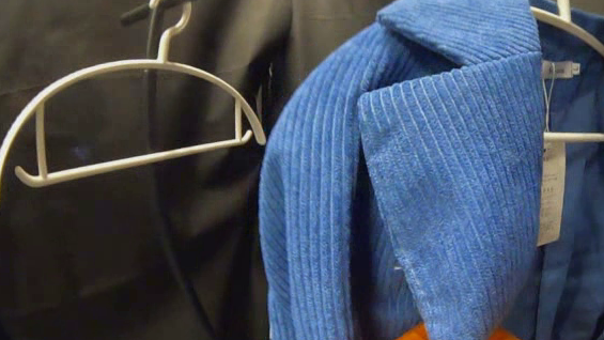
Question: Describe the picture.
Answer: A blue corduroy jacket with a tag hangs on a white hanger beside an empty white hanger, against a dark backdrop.

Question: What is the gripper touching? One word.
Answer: Unclear

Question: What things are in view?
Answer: White hangers, blue corduroy garment, tag, dark fabric backdrop

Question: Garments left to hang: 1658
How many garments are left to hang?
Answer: 1658 garments

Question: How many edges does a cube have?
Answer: 12 edges

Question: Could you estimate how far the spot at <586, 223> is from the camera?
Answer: Somewhere near 21.1 cm.

